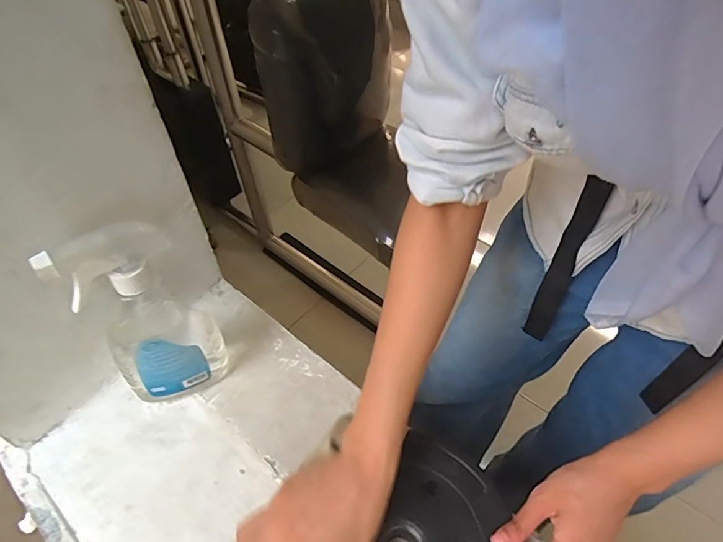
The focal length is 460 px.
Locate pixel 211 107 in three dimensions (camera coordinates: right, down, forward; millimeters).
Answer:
(-482, -526, 1466)

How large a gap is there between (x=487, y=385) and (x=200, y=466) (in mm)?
393

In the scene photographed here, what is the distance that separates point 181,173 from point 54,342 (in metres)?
0.203

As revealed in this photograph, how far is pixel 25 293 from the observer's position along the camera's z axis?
0.397 metres

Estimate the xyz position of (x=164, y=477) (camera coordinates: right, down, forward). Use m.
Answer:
(-0.191, 0.200, 0.441)

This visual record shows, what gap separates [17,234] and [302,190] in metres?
0.532

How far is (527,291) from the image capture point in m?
0.518

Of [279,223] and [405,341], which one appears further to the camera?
[279,223]

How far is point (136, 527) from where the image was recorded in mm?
412

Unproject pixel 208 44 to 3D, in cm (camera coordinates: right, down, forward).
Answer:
(-37.9, -55.9, 112.5)

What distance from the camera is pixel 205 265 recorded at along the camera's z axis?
1.819 feet

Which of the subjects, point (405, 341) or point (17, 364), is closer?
point (405, 341)

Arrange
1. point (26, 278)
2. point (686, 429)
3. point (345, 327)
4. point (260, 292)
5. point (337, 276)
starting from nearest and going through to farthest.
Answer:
point (686, 429)
point (26, 278)
point (345, 327)
point (337, 276)
point (260, 292)

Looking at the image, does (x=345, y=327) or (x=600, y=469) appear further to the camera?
(x=345, y=327)

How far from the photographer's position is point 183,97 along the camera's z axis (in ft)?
4.335

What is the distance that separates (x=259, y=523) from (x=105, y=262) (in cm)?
22.3

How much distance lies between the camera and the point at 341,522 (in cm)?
31.6

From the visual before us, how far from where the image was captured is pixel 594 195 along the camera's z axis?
402 mm

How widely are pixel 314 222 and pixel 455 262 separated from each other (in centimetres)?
133.3

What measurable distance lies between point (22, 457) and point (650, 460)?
1.839 ft

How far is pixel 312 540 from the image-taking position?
311mm

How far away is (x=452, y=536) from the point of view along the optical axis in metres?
0.367

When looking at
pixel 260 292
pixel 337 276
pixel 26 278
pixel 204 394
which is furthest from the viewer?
pixel 260 292
